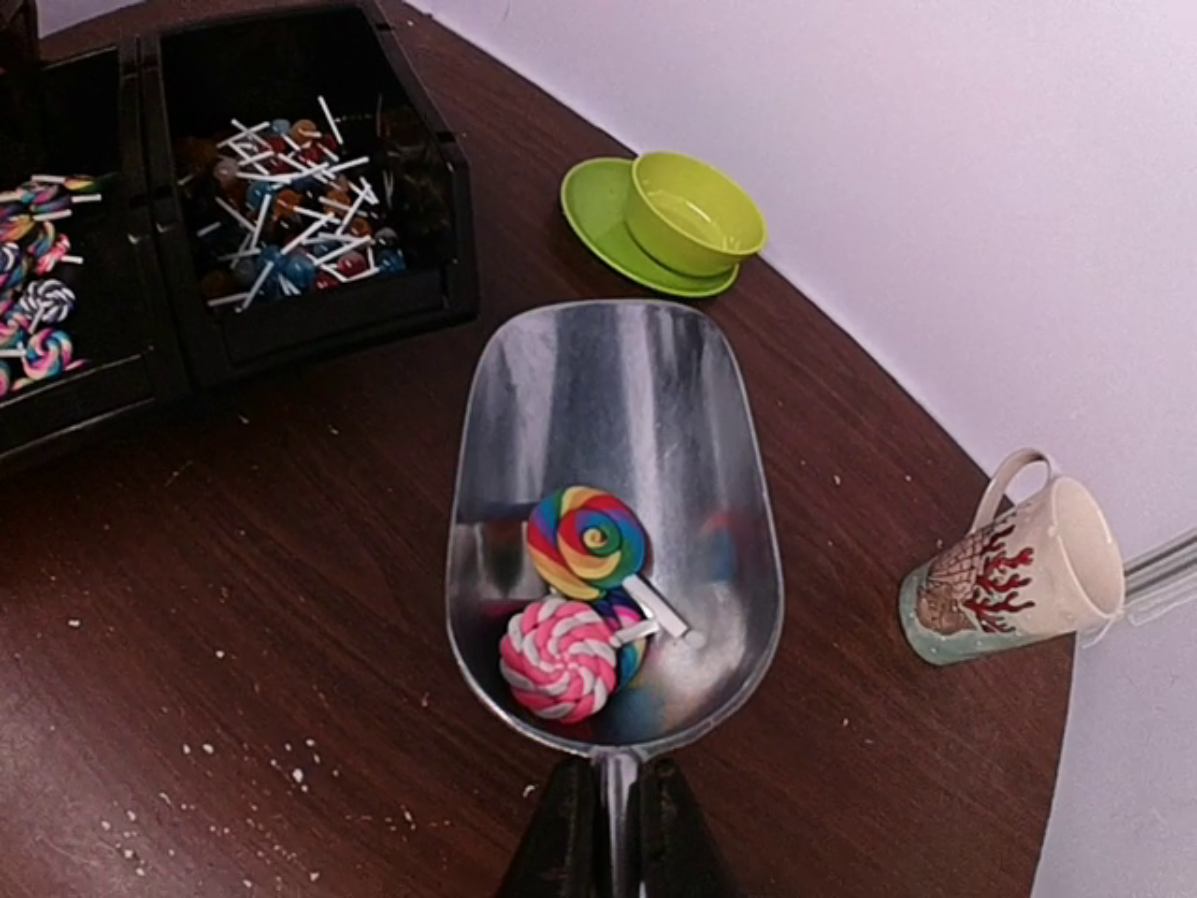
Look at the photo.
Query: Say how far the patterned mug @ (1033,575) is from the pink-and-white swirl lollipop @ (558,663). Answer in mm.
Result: Roughly 322 mm.
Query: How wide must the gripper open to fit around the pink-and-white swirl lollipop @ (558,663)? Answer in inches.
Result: Around 0.8 in, I'd say.
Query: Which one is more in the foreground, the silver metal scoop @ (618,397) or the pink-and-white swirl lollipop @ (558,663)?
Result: The pink-and-white swirl lollipop is closest.
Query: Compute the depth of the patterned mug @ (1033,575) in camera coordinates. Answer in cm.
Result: The camera is 30.0 cm from the patterned mug @ (1033,575).
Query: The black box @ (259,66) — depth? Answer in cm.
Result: It's 24.5 cm away.
